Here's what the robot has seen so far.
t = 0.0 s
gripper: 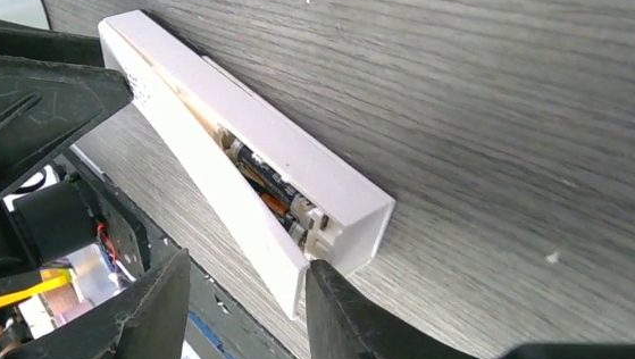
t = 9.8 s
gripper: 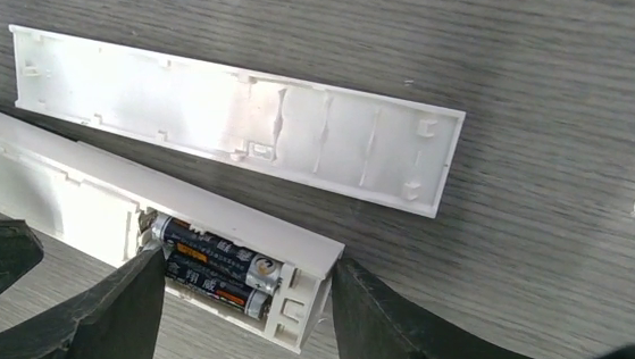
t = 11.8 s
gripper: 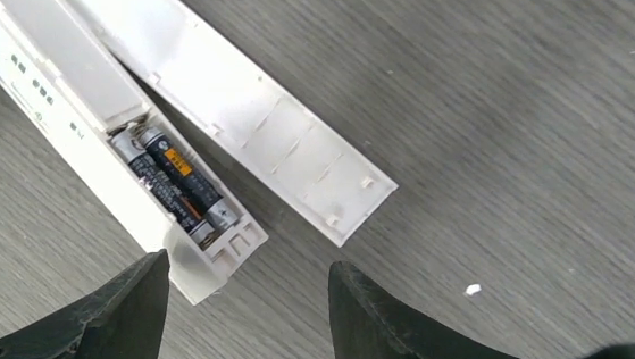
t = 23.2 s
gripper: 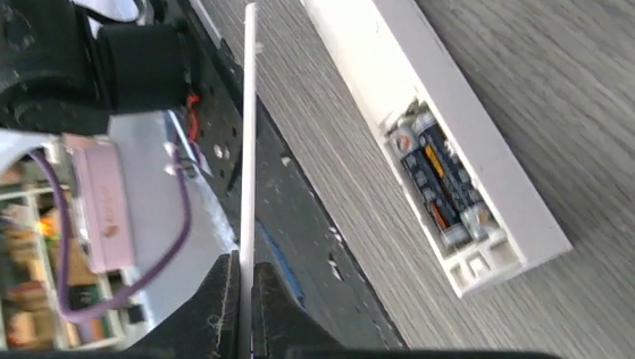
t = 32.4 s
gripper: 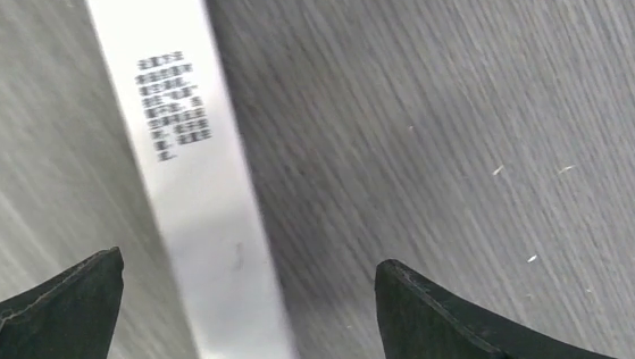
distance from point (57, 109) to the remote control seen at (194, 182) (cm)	5.4
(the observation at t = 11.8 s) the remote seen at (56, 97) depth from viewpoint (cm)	14.1
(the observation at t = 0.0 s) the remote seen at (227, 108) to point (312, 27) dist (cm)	4.1
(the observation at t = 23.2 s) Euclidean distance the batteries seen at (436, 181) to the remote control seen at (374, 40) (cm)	5.2
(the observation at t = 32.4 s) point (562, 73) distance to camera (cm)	16.7
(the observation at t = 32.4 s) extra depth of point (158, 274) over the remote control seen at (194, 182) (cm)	2.6
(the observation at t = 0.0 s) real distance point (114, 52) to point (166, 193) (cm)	11.0
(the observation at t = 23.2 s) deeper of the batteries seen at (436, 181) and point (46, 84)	point (46, 84)
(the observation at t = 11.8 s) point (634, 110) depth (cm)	15.7
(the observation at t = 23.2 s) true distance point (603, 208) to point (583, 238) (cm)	1.1
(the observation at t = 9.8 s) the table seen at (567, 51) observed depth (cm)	12.0
